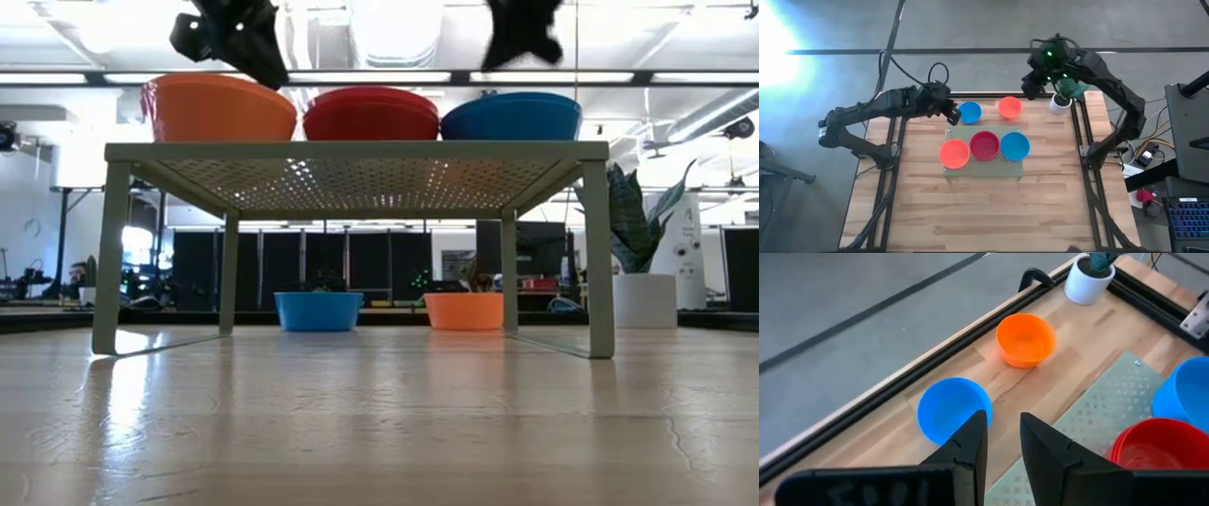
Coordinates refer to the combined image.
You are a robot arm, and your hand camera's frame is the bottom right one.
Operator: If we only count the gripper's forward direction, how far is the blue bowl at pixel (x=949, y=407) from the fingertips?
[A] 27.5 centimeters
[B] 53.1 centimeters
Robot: A
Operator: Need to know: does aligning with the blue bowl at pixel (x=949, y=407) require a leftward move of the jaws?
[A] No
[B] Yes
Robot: B
